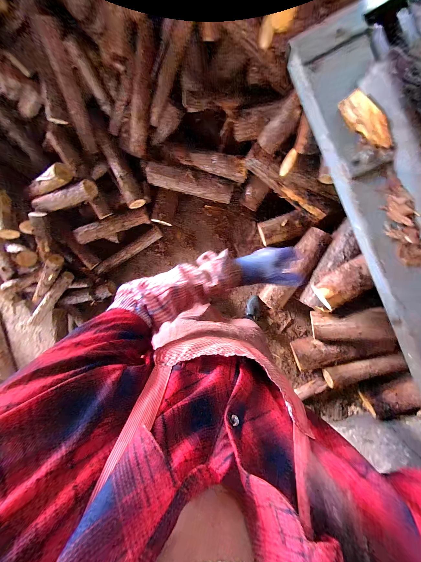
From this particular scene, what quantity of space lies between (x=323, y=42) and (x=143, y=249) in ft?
4.322

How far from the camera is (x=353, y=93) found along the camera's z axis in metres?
0.400

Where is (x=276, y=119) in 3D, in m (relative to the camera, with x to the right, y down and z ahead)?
(0.287, -0.703, 0.860)

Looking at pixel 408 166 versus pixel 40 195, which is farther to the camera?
pixel 40 195

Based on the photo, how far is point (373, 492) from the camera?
0.574ft

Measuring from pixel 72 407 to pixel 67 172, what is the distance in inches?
55.52

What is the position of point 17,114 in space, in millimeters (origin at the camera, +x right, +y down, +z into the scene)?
(-1095, -948, 1122)

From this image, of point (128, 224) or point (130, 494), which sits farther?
point (128, 224)

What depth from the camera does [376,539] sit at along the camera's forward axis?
140 millimetres

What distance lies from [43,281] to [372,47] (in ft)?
6.430

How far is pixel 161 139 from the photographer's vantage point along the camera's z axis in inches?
45.34

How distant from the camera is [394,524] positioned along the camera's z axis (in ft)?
0.503

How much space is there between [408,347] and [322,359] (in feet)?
2.636

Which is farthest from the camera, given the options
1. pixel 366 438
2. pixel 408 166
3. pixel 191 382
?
pixel 366 438

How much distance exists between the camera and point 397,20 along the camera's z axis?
1.288ft

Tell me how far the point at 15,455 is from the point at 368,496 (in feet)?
0.909

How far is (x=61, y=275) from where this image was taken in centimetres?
154.4

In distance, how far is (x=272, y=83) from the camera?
88.3cm

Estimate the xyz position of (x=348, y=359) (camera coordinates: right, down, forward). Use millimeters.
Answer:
(781, 447, 1119)

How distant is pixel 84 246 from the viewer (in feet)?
4.529

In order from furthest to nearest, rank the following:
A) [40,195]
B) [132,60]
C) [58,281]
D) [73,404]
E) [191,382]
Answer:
[58,281], [40,195], [132,60], [191,382], [73,404]

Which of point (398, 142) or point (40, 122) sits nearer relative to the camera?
point (398, 142)

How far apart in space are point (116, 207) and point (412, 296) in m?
1.528
